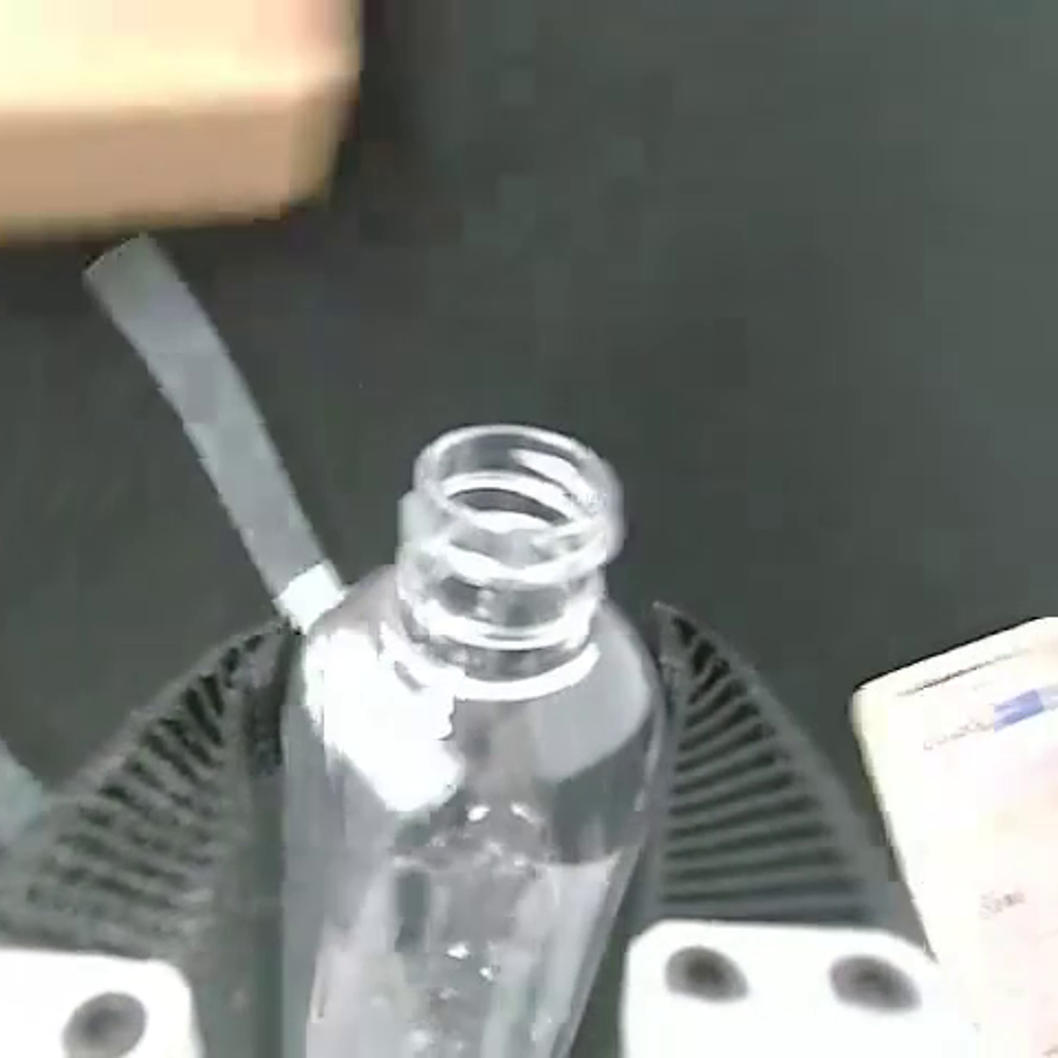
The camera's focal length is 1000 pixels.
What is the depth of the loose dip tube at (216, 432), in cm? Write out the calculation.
Physical span ≈ 1.8 cm
Edges: (194, 446), (259, 408)
Span in pixels = sqrt((259 - 194)^2 + (446 - 408)^2) = 75 px
Depth = focal length * physical span / span in pixels = 1000 * 1.8 / 75 = 24.0 cm
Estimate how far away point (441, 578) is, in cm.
10.7
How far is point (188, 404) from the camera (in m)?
0.236
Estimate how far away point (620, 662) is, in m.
0.113
